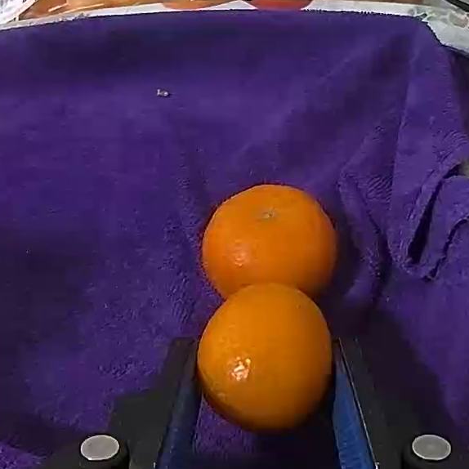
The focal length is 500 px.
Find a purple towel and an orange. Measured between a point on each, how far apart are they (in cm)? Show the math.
Purple towel: at (25, 189), depth: about 19.8 cm
Orange: at (265, 345), depth: about 10.3 cm
Offset in the image plane: about 11.0 cm
Depth offset = 19.8 - 10.3 = 9.5 cm
Straight-line distance = sqrt(offset in the image plane^2 + depth offset^2) = sqrt(11.0^2 + 9.5^2) = 14.5 cm
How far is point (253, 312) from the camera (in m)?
0.109
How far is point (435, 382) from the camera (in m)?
0.114
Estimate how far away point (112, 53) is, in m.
0.233
